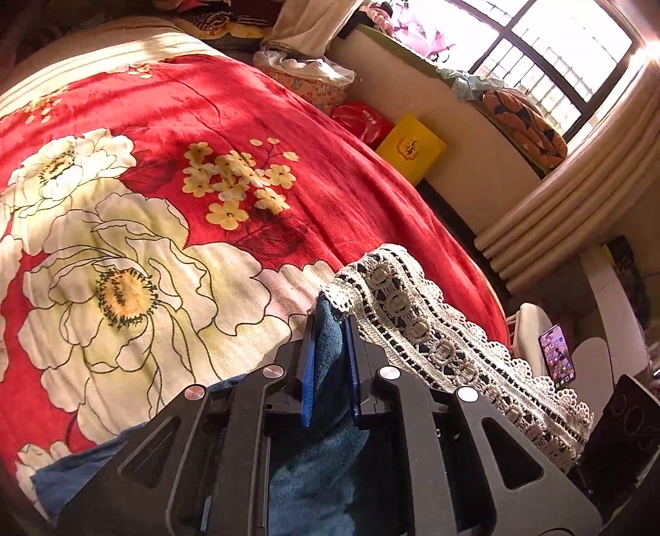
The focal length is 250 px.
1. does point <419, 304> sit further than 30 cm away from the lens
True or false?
false
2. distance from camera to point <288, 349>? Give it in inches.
3.6 in
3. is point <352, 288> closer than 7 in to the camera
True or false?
true
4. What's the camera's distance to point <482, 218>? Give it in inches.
48.0 in
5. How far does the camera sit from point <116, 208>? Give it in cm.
13.3 cm
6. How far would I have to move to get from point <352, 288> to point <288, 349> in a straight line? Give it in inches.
2.0 in
